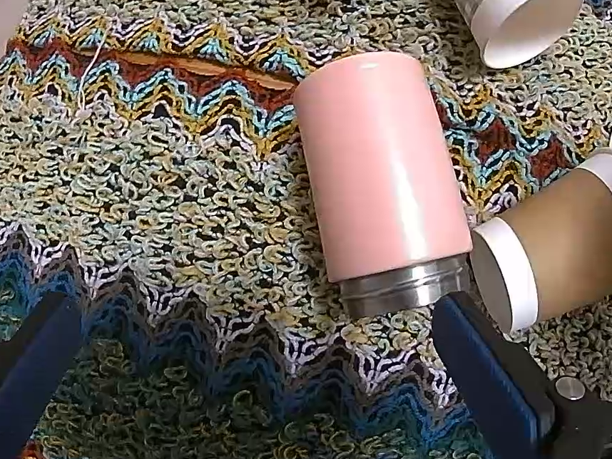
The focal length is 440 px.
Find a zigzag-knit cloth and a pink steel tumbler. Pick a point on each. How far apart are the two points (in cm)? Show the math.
Zigzag-knit cloth: pixel (240, 447), depth ≈ 19.3 cm
Pink steel tumbler: pixel (383, 183), depth ≈ 15.6 cm
Difference in the image plane ≈ 14.7 cm
Depth difference = 19.3 - 15.6 = 3.7 cm
Straight-line distance = √(difference in the image plane² + depth difference²) = √(14.7² + 3.7²) = 15.2 cm
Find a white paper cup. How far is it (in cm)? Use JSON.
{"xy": [518, 3], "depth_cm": 16.2}
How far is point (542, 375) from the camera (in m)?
0.068
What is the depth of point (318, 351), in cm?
20.1
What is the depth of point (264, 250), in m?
0.214
